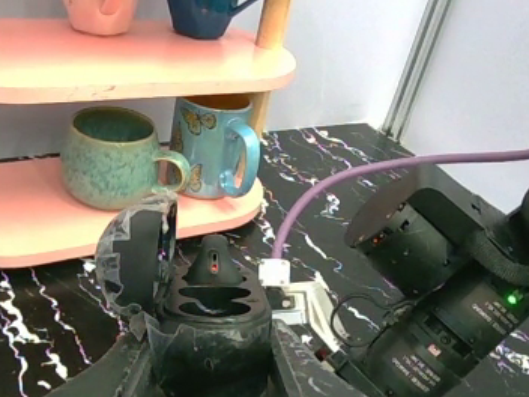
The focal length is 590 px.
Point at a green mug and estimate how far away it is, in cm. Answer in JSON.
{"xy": [113, 152], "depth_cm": 58.7}
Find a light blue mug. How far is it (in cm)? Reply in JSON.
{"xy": [212, 134], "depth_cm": 63.6}
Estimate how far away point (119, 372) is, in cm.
10.2
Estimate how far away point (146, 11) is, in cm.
72.3
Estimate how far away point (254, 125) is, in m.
0.69
